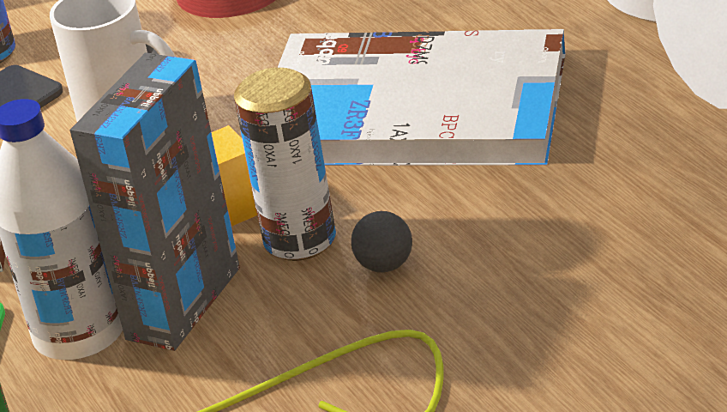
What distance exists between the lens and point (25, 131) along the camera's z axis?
45.94 inches

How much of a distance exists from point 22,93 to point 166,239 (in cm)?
37.0

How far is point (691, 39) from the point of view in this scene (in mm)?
1203

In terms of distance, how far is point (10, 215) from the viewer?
3.890 ft

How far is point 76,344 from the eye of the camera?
1247 millimetres

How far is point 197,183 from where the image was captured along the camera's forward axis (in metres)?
1.237

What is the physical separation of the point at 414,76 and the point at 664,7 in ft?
0.918

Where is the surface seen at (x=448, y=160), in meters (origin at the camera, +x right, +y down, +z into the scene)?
(0.064, -0.034, 1.381)

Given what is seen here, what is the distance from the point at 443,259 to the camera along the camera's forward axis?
1291 millimetres

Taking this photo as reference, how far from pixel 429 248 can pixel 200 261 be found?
0.539ft

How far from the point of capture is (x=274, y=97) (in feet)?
4.060

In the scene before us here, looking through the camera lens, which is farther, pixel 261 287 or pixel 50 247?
pixel 261 287

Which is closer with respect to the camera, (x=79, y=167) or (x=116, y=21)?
(x=79, y=167)

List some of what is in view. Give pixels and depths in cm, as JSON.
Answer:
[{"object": "box", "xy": [157, 198], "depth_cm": 119.3}, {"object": "can", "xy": [285, 163], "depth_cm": 125.7}]

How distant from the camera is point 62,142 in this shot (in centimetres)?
147.6

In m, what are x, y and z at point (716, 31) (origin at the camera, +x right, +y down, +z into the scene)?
(0.225, -0.111, 1.175)

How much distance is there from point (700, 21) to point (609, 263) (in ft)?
0.599

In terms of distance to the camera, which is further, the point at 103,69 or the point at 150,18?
the point at 150,18
